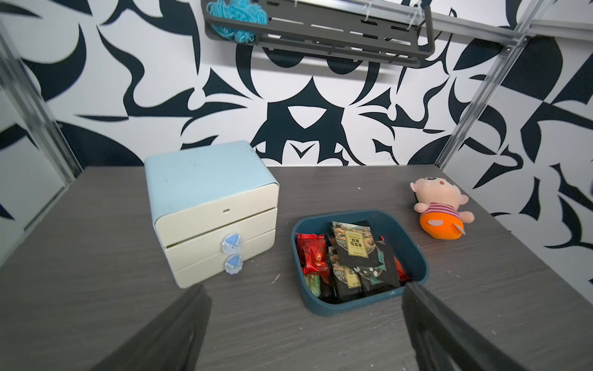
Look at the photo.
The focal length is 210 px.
The vector from the box seen at [353, 305] to the point at [443, 190] has a length of 40.1 centimetres.
The vector from the point at [81, 311] to the tea bags seen at [351, 246] has a length of 42.3 centimetres.
The vector from the point at [467, 65] to the point at [499, 32] has a length of 9.6 centimetres.
